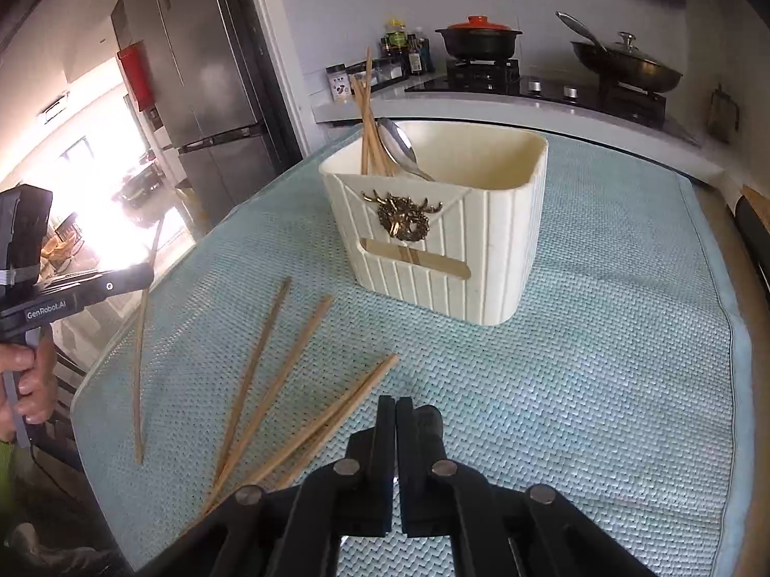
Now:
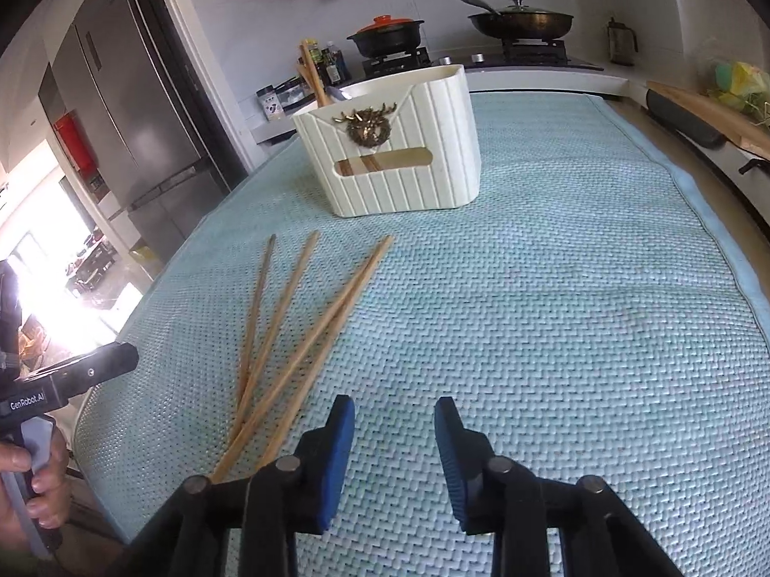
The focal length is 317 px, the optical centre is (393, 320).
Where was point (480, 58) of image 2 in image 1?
[573, 93]
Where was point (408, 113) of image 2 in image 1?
[455, 219]
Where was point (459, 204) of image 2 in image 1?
[487, 325]
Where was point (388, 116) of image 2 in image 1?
[428, 215]
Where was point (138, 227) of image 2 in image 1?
[186, 169]
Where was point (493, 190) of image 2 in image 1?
[533, 310]
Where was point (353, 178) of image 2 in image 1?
[378, 259]
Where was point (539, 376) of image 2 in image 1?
hidden
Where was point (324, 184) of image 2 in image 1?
[347, 252]
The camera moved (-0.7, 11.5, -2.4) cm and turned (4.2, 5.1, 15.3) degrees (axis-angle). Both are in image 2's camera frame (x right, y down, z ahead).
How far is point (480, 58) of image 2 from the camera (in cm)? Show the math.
Match in image 1: (573, 93)
Lens distortion: too large to triangulate
Depth by eye ≈ 58.7 cm
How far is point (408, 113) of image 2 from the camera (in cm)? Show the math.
Match in image 1: (455, 219)
Lens distortion: too large to triangulate
Depth by eye ≈ 21.5 cm
